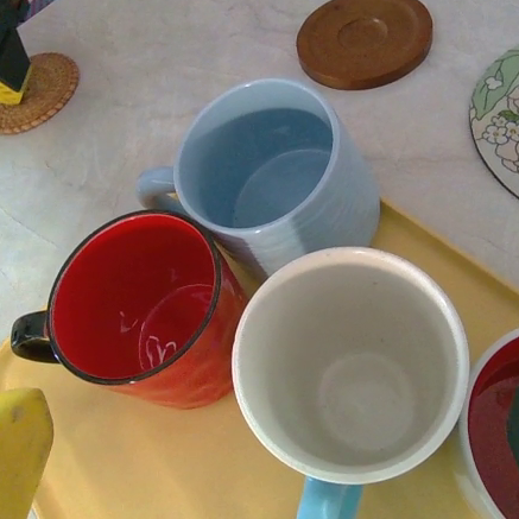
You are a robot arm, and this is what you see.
In reality, the white cup located at (349, 359) is 81 mm wide.
Between the red-lined cup located at (498, 406) and the red cup located at (135, 305), the one lying at greater depth is the red cup.
From the camera's viewpoint, the closer of the blue cup located at (266, 169) and the brown wooden coaster located at (364, 38) is the blue cup.
The depth of the white cup located at (349, 359) is 256 mm.
